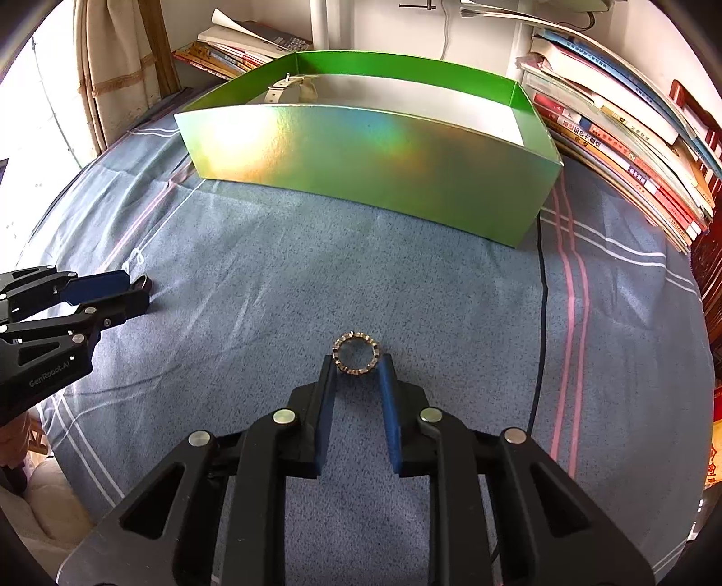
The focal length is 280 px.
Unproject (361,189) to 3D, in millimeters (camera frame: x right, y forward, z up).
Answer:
(3, 175, 69)

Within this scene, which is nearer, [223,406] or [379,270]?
[223,406]

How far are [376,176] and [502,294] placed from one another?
10.6 cm

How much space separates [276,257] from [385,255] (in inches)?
2.63

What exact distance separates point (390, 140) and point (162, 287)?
174mm

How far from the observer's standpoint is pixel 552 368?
12.3cm

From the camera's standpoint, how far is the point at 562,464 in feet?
0.310

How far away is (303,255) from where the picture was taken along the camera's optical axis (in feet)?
0.549

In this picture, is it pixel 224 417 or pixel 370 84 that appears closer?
pixel 224 417

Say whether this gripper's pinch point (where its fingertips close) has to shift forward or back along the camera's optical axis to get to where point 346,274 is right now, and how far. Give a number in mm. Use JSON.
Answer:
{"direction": "forward", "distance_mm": 30}

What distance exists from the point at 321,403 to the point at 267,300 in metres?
0.083

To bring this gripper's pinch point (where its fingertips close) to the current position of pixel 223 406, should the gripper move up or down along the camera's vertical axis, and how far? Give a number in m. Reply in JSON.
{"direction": "down", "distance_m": 0.021}

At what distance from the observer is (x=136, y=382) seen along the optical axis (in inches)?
4.81

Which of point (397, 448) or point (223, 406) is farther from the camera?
point (223, 406)

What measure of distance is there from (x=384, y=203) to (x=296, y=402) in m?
0.140

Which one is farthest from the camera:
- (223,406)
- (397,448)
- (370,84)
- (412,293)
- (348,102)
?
(348,102)

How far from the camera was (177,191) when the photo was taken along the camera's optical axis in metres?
0.212

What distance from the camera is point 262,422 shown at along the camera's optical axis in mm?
71

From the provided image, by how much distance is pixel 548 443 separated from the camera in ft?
0.336

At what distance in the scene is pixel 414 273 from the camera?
15.9 centimetres

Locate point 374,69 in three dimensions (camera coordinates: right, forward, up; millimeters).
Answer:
(21, 249, 265)

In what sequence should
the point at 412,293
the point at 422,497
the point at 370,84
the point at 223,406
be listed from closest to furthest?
the point at 422,497, the point at 223,406, the point at 412,293, the point at 370,84

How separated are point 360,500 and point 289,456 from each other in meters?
0.063

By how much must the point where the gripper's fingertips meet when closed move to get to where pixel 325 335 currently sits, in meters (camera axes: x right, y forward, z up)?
(-0.017, 0.011, 0.015)

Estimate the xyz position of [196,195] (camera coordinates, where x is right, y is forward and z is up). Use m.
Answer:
(-0.142, 0.206, 0.087)

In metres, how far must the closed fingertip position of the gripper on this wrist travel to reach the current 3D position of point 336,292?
0.046

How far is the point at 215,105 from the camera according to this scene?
191 mm
